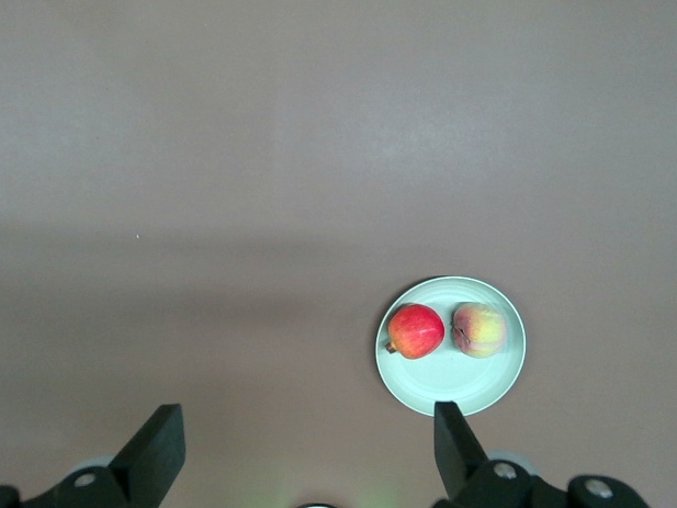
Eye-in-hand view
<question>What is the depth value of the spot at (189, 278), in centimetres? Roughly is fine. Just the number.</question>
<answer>65</answer>
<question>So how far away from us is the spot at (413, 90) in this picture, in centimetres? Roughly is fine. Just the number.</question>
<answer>59</answer>
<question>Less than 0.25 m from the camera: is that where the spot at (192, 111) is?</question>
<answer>no</answer>
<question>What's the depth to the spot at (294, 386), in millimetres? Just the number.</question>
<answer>671</answer>
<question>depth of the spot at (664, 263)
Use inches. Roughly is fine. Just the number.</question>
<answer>24</answer>
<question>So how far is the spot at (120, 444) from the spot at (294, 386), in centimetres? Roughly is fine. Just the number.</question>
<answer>31</answer>
